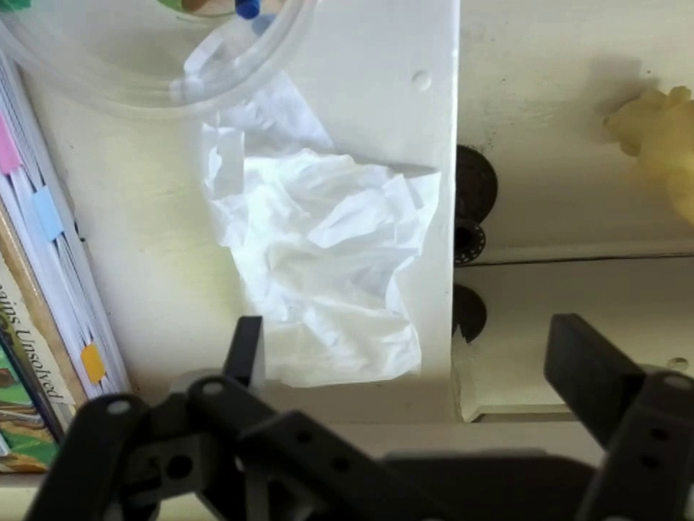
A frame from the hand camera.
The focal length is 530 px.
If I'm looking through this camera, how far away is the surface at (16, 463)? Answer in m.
0.312
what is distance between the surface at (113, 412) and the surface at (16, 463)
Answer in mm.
279
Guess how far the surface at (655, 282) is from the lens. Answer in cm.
56.1
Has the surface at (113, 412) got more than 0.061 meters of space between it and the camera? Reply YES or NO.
YES.
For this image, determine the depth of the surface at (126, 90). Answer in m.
0.246
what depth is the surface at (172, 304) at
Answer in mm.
322
